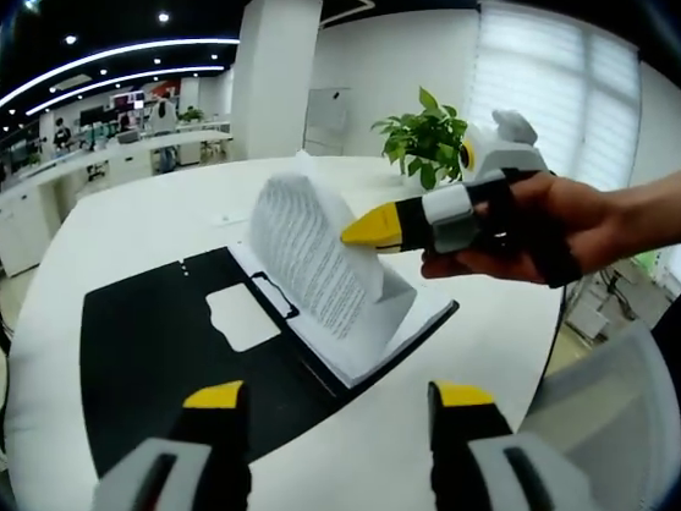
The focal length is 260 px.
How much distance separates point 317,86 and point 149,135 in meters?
2.80

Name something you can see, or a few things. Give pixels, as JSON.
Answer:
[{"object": "raised page", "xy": [311, 249]}]

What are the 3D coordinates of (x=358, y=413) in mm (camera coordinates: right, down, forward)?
(17, 143, 201)

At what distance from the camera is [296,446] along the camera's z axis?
16.7 cm

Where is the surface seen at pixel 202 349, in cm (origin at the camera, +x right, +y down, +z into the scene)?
(-14.7, 9.8, 23.3)

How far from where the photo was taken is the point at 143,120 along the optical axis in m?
3.11

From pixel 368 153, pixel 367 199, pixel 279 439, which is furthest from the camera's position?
pixel 368 153

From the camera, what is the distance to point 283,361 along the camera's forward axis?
24.1 cm

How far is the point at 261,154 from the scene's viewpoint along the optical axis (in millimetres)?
2700

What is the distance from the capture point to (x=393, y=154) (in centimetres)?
89.7

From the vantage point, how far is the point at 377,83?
254.9cm

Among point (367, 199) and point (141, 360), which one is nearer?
point (141, 360)

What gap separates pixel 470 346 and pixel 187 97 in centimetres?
825.9

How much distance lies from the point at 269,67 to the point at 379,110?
1.34 metres

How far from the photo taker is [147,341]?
22.1 cm

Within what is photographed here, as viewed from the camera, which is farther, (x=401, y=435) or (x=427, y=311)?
(x=427, y=311)

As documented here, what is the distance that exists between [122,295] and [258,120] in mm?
2727

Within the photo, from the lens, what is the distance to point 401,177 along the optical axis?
1.07 m
